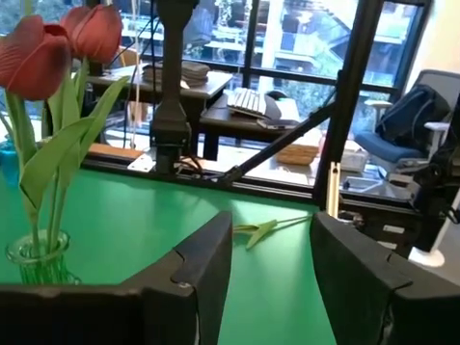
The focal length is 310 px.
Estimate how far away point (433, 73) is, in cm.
243.7
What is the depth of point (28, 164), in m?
0.210
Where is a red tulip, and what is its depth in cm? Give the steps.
Location: (28, 59)
Endpoints: (12, 91), (48, 24)
Size in the image = sqrt((48 - 12)^2 + (91 - 24)^2) = 76 px
Real size ≈ 4.2 cm
Depth = focal length * real size / size in the image = 310 * 4.2 / 76 = 17.1 cm
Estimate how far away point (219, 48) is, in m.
3.294
